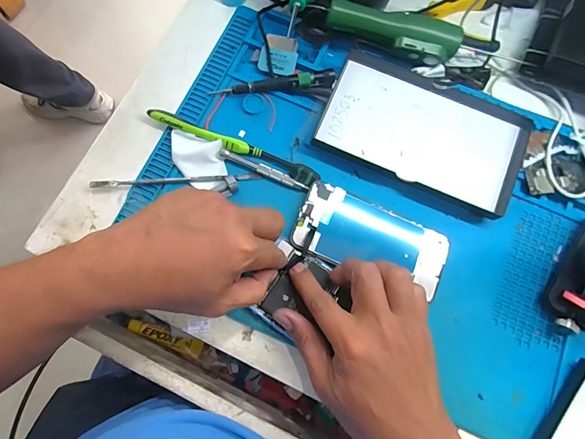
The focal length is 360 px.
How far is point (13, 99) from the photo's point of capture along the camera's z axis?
3.634 feet

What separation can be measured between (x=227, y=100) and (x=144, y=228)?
0.20 meters

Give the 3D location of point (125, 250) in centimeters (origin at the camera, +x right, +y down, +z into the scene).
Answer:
(-11.3, 2.1, 23.6)

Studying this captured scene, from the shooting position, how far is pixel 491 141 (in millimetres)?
393

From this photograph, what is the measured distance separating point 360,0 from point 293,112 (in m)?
0.15

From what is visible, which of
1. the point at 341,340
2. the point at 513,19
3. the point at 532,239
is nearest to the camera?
the point at 341,340

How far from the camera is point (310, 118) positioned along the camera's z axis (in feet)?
1.27

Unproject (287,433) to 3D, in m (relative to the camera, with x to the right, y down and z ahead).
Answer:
(-0.005, 0.196, 0.334)

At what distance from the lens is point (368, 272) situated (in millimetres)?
284

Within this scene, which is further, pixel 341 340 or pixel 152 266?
pixel 341 340

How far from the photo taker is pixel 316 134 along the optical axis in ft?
1.23

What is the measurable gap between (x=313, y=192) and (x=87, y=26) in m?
1.52

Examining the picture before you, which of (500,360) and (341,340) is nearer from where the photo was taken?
(341,340)

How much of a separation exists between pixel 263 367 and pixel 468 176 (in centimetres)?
27.5

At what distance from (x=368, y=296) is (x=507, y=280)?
0.17 metres

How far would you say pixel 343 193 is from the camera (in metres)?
0.36

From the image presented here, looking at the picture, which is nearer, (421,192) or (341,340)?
(341,340)

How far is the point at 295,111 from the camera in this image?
38.7 cm

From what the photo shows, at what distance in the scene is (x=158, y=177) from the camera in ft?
1.17

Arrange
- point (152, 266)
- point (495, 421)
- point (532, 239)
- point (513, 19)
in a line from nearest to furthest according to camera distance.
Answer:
point (152, 266) < point (495, 421) < point (532, 239) < point (513, 19)

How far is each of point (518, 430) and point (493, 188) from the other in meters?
0.22

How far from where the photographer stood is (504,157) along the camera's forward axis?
390 millimetres

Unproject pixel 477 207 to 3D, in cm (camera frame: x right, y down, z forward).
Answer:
(18.2, -1.2, 37.8)
